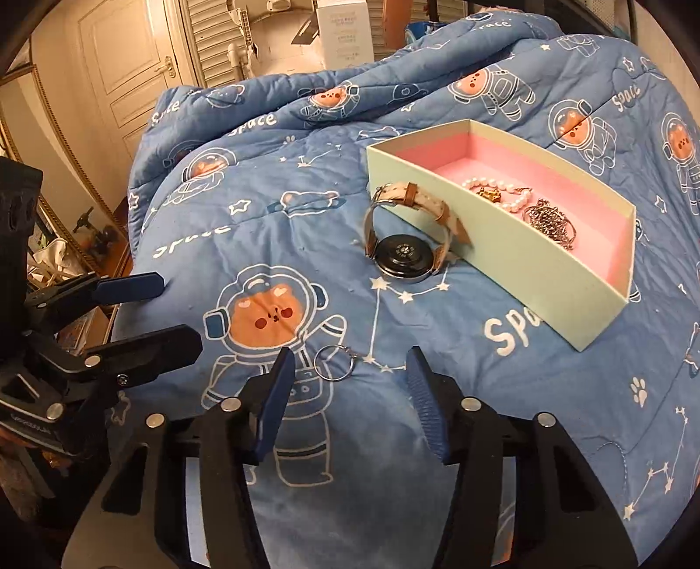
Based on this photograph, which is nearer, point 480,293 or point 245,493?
point 245,493

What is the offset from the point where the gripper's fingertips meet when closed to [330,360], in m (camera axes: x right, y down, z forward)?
(-0.010, 0.002, 0.001)

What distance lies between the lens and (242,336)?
0.140 m

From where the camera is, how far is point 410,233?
0.191 metres

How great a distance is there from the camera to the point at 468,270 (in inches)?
6.36

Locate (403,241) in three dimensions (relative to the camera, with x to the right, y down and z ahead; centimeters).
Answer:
(3.7, -2.8, 18.1)

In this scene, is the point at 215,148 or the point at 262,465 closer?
the point at 262,465

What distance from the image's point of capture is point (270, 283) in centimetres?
16.4

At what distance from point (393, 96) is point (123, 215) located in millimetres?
1889

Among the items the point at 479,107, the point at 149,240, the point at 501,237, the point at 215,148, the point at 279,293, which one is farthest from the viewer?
the point at 215,148

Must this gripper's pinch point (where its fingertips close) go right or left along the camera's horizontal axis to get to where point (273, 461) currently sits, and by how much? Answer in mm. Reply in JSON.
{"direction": "left", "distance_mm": 34}

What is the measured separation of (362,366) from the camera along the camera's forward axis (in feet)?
0.417

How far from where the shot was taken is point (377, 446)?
0.101 m

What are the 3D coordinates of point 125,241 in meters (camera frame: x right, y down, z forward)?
(-1.389, -0.251, 1.224)

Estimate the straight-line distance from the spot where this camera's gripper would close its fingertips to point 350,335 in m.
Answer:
0.013

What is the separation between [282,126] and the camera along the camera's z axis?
1.036ft

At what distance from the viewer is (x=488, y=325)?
0.134 m

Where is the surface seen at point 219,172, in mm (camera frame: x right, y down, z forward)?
(-151, -128, 269)

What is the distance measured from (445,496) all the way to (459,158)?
305 millimetres

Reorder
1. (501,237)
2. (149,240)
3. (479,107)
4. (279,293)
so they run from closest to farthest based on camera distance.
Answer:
1. (501,237)
2. (279,293)
3. (149,240)
4. (479,107)

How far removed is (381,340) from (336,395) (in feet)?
0.121

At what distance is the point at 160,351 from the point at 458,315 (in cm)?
14.7

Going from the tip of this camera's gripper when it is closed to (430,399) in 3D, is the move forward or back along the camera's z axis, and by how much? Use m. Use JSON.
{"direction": "back", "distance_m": 0.048}

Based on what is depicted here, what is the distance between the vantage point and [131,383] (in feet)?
0.231

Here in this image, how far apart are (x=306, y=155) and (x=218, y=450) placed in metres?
0.293

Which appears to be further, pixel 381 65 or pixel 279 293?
pixel 381 65
